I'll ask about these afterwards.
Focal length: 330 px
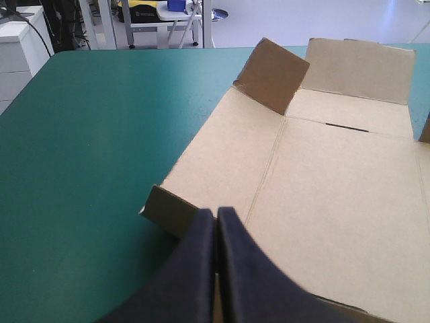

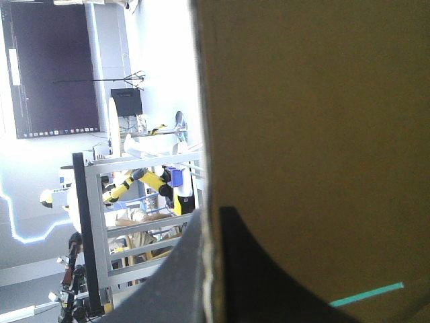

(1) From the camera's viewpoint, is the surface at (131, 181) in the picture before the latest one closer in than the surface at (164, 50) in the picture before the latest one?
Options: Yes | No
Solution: Yes
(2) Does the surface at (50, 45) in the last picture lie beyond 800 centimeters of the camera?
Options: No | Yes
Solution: No
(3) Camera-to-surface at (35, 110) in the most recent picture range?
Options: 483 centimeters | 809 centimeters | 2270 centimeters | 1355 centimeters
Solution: 483 centimeters
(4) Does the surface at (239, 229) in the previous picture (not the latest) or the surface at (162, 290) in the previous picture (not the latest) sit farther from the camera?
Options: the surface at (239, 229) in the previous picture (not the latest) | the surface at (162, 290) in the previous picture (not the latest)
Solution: the surface at (239, 229) in the previous picture (not the latest)
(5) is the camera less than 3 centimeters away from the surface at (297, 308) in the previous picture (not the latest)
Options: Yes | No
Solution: No
